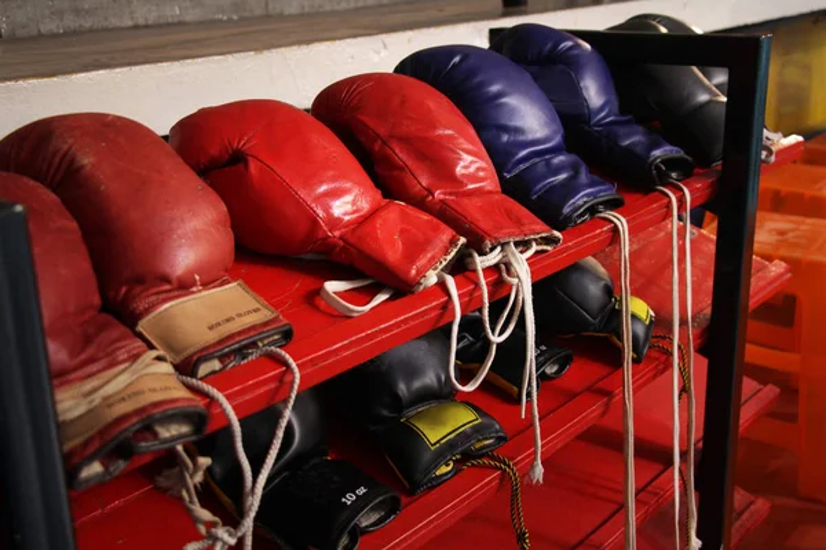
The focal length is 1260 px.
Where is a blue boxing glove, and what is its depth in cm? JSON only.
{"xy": [516, 131], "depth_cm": 153.9}
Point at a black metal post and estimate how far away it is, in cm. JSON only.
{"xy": [728, 239], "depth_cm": 174.8}
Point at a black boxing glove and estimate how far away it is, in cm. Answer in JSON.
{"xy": [417, 411], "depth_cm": 154.3}
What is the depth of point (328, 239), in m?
1.363
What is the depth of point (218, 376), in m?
1.194
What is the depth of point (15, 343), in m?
1.036
